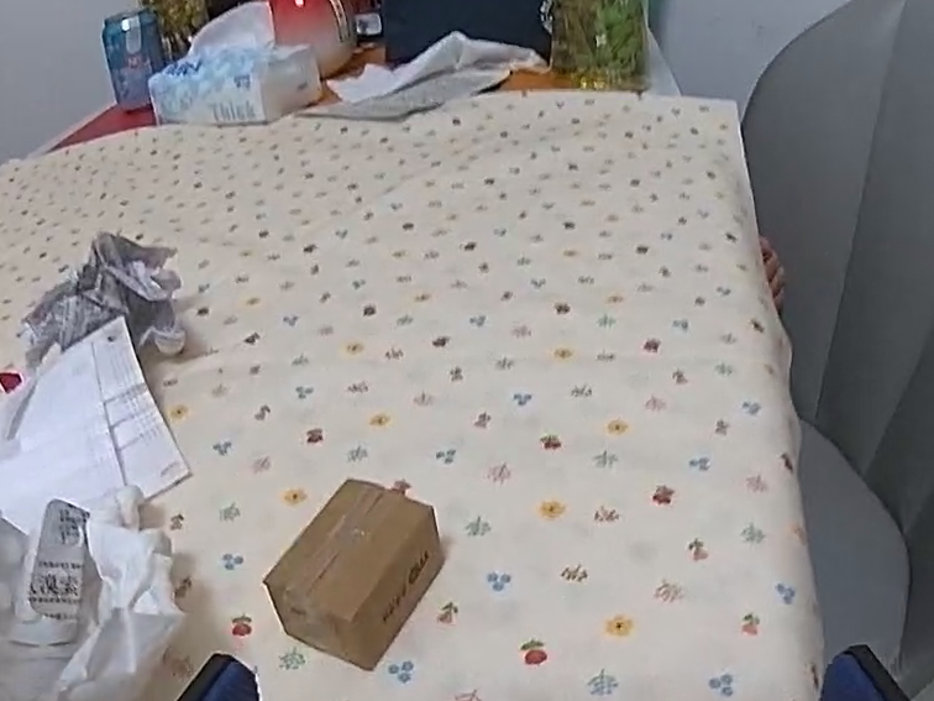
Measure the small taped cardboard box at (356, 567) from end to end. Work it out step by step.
Physical size ≈ 5.1 cm
Edges: (306, 643), (405, 496)
Size in the image = √((405 - 306)² + (643 - 496)²) = 177 px
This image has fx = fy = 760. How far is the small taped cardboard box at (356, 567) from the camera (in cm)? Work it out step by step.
Distance = focal length × physical size / size in the image = 760 × 5.1 / 177 = 21.9 cm
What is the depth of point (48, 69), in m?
0.967
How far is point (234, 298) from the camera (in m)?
0.360
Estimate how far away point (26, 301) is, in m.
0.383
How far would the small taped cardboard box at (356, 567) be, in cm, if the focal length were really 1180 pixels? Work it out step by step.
Distance = focal length × physical size / size in the image = 1180 × 5.1 / 177 = 34.0 cm
